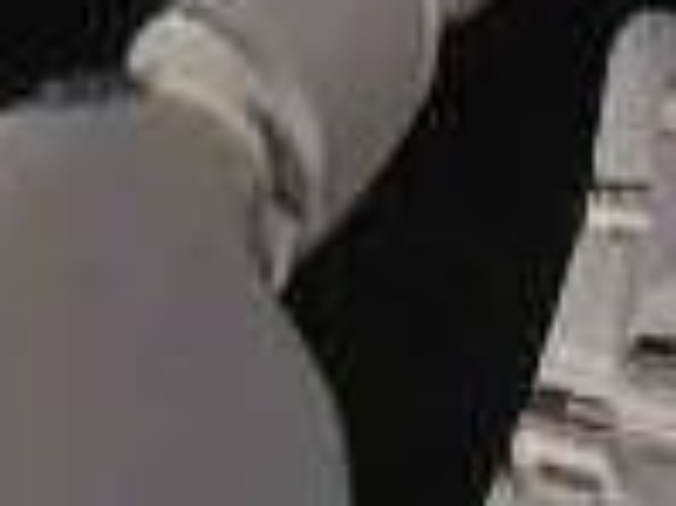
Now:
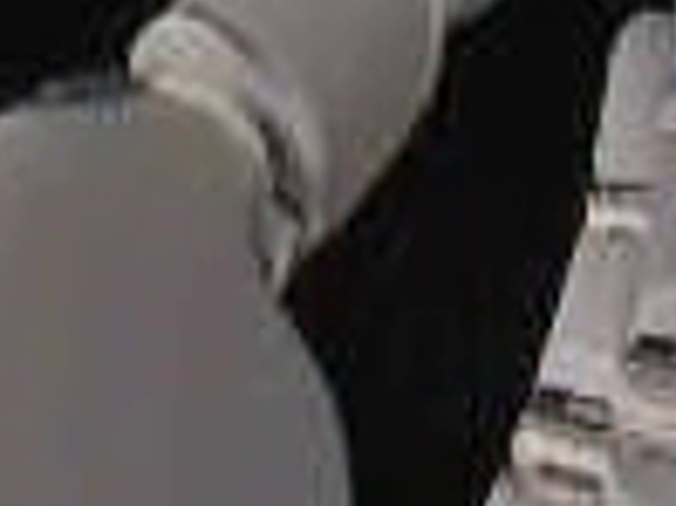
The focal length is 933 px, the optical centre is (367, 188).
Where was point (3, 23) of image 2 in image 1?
[27, 21]
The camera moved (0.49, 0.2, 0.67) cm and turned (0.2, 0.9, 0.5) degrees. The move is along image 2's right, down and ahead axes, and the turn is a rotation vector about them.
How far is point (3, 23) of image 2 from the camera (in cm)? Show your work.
Same point in image 1: (27, 21)
Lens distortion: too large to triangulate
Depth by eye ≈ 75.8 cm
